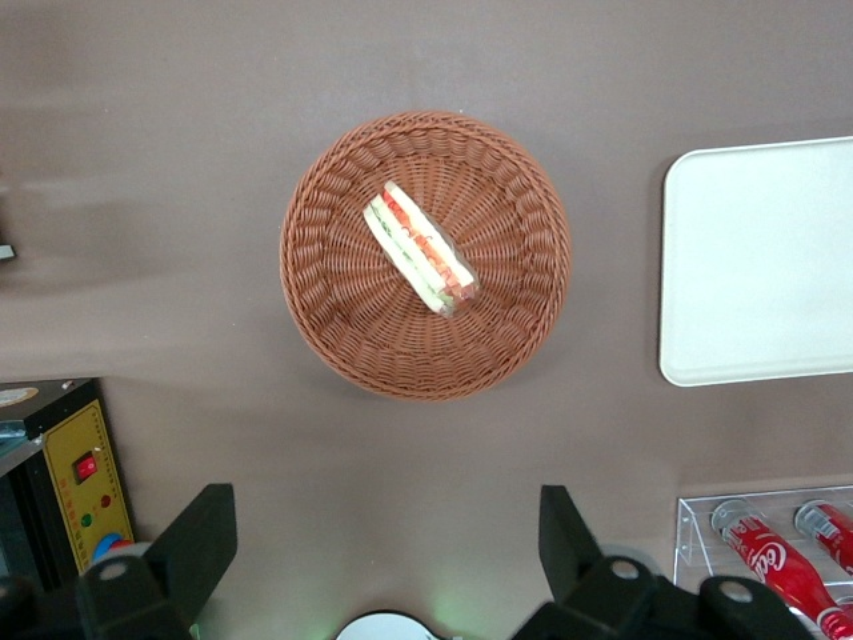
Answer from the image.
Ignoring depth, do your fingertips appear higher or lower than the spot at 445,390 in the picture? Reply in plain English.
In the picture, the fingertips appear lower than the spot at 445,390.
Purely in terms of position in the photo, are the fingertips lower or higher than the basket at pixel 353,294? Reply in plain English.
In the photo, the fingertips appear lower than the basket at pixel 353,294.
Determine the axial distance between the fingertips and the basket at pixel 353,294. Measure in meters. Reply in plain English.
The forward distance from the fingertips along the approach axis to the basket at pixel 353,294 is 0.42 m.
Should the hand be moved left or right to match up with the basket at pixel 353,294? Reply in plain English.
Relative to my fingers, the basket at pixel 353,294 is on my left.
